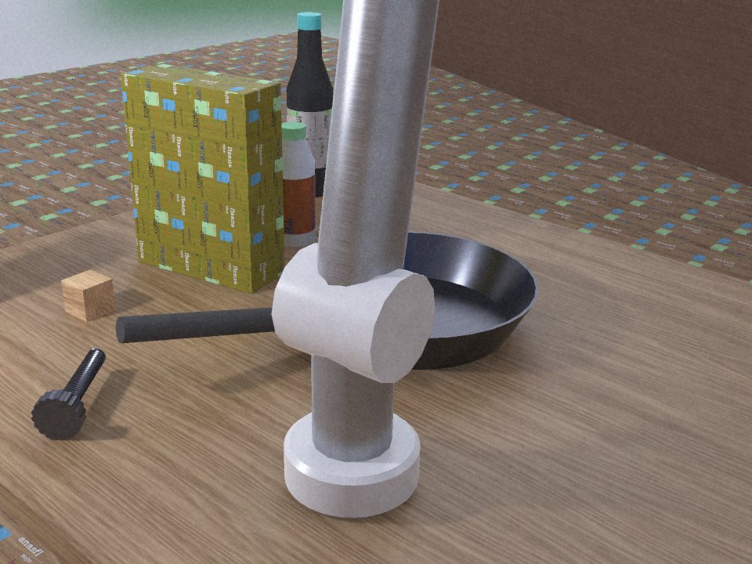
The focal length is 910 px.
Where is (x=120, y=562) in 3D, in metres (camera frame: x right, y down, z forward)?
(-0.164, 0.180, 0.585)

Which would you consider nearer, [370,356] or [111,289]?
[370,356]

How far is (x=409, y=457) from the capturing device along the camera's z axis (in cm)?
63.6

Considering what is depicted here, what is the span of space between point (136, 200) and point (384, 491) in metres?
0.49

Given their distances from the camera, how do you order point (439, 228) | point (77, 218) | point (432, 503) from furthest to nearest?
point (77, 218)
point (439, 228)
point (432, 503)

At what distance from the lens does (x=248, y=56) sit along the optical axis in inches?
244.21

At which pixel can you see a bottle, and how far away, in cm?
(311, 93), 114.9 cm

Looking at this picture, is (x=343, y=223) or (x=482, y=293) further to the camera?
(x=482, y=293)

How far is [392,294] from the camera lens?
0.57 meters

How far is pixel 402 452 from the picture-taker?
64.0cm

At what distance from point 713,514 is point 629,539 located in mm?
72

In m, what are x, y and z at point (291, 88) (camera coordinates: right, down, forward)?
(-0.108, -0.245, 1.158)

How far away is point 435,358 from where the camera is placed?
2.621 ft

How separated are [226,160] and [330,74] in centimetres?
503.7

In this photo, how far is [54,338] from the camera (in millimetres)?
847

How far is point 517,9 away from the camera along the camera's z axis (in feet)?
16.97

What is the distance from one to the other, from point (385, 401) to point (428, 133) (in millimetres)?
4078

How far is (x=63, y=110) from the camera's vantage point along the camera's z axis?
4833 millimetres
